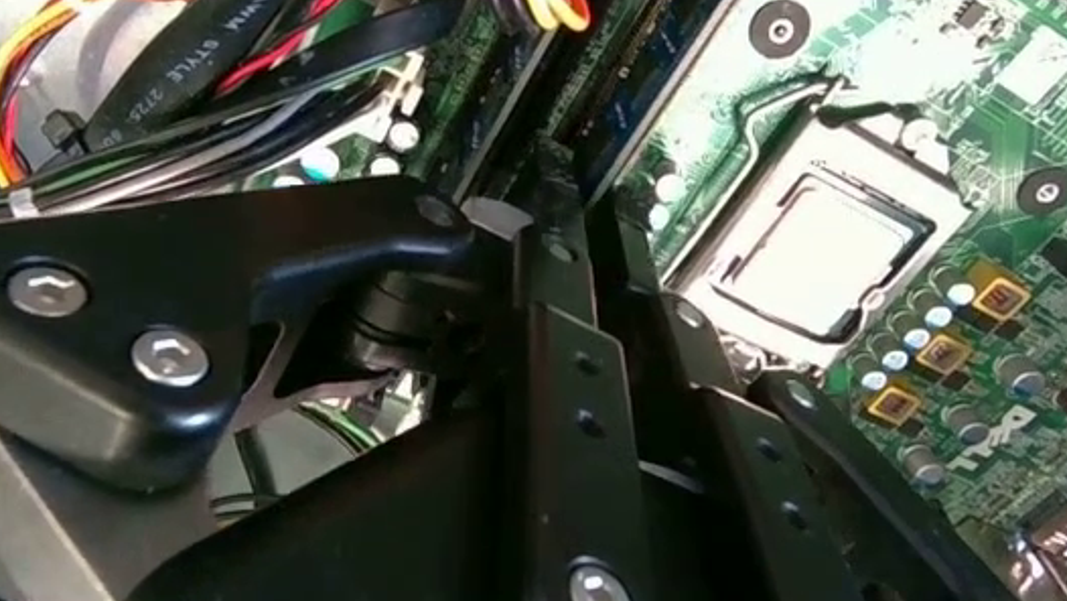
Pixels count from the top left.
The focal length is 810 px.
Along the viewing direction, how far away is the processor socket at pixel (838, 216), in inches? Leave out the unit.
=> 6.8
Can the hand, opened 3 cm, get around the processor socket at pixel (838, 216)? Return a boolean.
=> false
